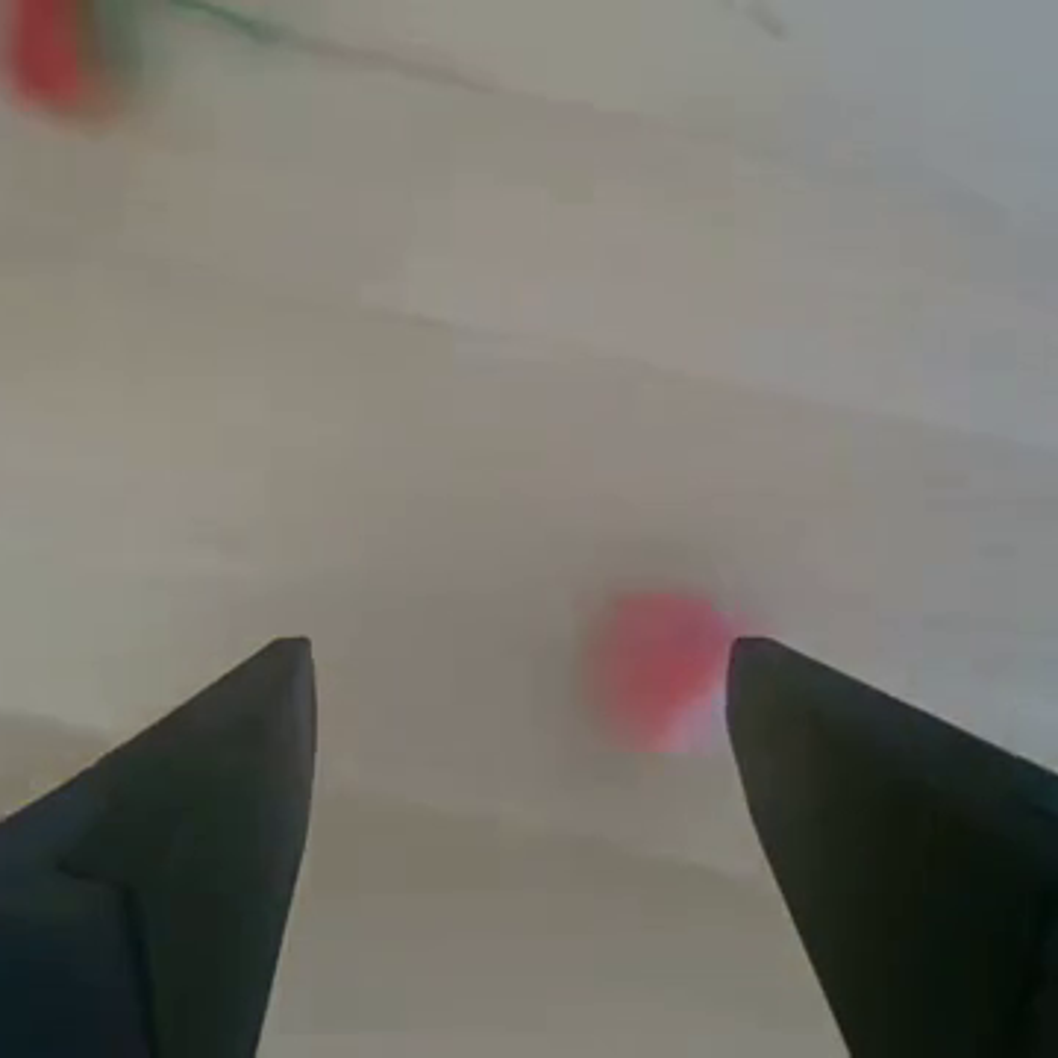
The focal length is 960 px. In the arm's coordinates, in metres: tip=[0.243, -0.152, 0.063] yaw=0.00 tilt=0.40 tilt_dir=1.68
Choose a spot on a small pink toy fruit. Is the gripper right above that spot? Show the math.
Small pink toy fruit: pixel (656, 662)
Spot straight below the gripper: (525, 638)
Gap right in the image ≈ 0.026 m
Gap up in the image ≈ -0.005 m
Image right, in the arm's axes = (cos(yaw), sin(yaw)) = (cos(0.00), sin(0.00)) = (1.000, 0.000)
Image up, in the arm's axes = (-sin(yaw), cos(yaw)) = (0.000, 1.000)
Move = gap right · image right + gap up · image up = 0.026 · (1.000, 0.000) + (-0.005) · (0.000, 1.000) = (0.026, -0.005) m
Goal = tip + move = (0.243, -0.152) + (0.026, -0.005) = (0.269, -0.157) m
Length of the move = √(0.026² + (-0.005)²) = 0.026 m
Lined up (within 0.02 m)? 0.026 ≥ 0.02, so no
